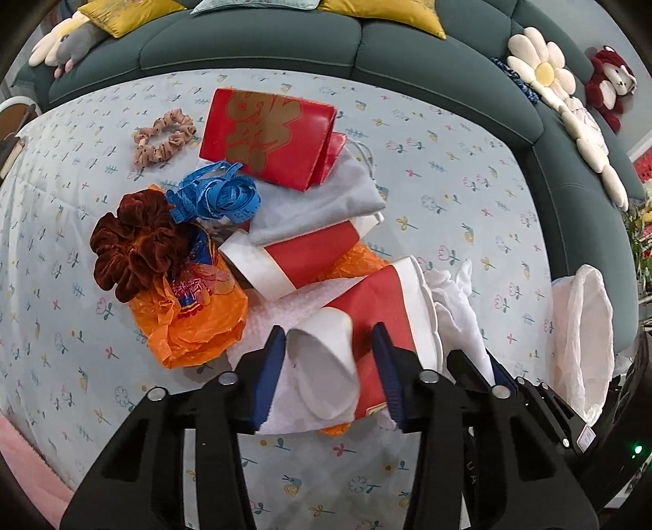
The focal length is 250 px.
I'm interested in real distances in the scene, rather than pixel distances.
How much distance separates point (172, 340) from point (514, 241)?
337 mm

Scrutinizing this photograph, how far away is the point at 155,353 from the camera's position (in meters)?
0.115

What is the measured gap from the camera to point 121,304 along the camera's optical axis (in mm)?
152

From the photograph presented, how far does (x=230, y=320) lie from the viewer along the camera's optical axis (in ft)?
0.427

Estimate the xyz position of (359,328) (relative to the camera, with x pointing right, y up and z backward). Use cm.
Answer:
(1.6, -3.1, -11.8)

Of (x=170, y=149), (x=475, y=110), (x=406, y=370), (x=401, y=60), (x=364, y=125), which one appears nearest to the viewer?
(x=406, y=370)

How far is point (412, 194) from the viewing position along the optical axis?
0.743 feet

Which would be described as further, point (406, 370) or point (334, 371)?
point (334, 371)

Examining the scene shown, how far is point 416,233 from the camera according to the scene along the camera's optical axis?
0.213 m

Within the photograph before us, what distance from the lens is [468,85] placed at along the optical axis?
20.07 inches

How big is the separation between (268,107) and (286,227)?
7.4cm

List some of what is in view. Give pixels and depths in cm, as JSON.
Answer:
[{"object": "gold character", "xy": [264, 134], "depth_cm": 13.1}, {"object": "blue measuring tape", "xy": [216, 191], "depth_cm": 12.4}, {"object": "grey cloth", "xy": [318, 207], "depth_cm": 13.8}, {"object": "pink dotted scrunchie", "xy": [163, 137], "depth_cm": 20.8}, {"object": "crumpled orange plastic bag", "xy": [190, 318], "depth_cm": 14.5}, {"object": "crushed red-and-white paper cup", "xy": [363, 326], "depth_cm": 11.9}]

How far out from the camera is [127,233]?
0.137m

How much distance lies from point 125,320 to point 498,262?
0.352m

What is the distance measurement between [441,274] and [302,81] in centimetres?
29.2

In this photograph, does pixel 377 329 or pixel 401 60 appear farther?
pixel 401 60

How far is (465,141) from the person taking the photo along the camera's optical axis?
0.917ft

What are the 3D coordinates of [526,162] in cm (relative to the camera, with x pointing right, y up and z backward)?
(72.9, 37.3, -64.5)
